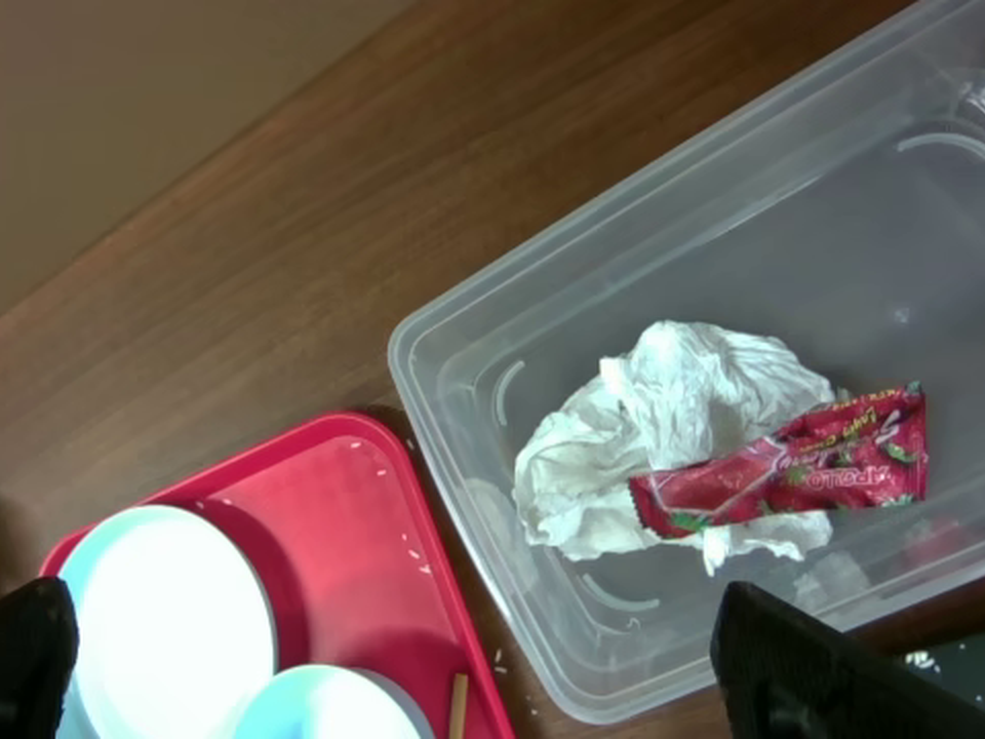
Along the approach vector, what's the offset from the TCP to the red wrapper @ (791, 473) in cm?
17.6 centimetres
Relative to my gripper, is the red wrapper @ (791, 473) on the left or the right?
Right
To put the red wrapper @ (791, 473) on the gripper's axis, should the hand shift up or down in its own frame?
Down
